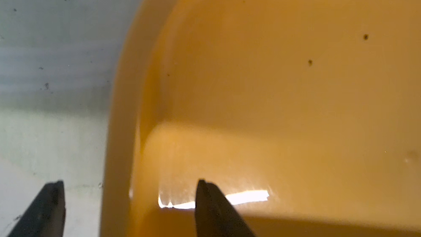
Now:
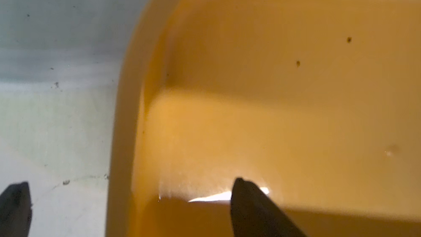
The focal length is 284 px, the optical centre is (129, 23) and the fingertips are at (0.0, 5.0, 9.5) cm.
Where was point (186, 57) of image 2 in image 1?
[188, 58]
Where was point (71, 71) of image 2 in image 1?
[62, 71]
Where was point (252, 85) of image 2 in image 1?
[261, 86]
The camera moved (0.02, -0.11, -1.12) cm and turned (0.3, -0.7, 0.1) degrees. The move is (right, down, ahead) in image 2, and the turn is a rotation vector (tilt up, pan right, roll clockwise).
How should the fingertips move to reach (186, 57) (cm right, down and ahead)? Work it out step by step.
Same point in image 1: (188, 58)
Lens distortion: small
With the camera's turn undone = (188, 58) rotated by (-0.3, 0.7, -0.1) degrees = (192, 59)
Parallax in x = 192 - 186 = 6 px, too small to triangulate
Depth by eye ≈ 12.6 cm
Right of the camera = (x - centre x) × depth / focal length = (186 - 129) × 12.6 / 284 = 2.5 cm
Down from the camera = (y - centre y) × depth / focal length = (57 - 23) × 12.6 / 284 = 1.5 cm
From the fingertips = (right, down, depth) - fingertips = (2.5, 1.5, 12.6) - (0.0, 5.0, 9.5) = (2.5, -3.5, 3.1) cm
Between the fingers? no
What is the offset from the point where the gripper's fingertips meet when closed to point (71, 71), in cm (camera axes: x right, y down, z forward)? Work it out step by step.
Same point in image 1: (62, 71)
Lens distortion: small
With the camera's turn undone = (62, 71) rotated by (-0.3, 0.7, -0.1) degrees = (66, 73)
Parallax in x = 66 - 71 = -5 px, too small to triangulate
Depth by eye ≈ 13.3 cm
Right of the camera = (x - centre x) × depth / focal length = (71 - 129) × 13.3 / 284 = -2.7 cm
Down from the camera = (y - centre y) × depth / focal length = (71 - 23) × 13.3 / 284 = 2.2 cm
From the fingertips = (right, down, depth) - fingertips = (-2.7, 2.2, 13.3) - (0.0, 5.0, 9.5) = (-2.7, -2.8, 3.8) cm
Between the fingers? no
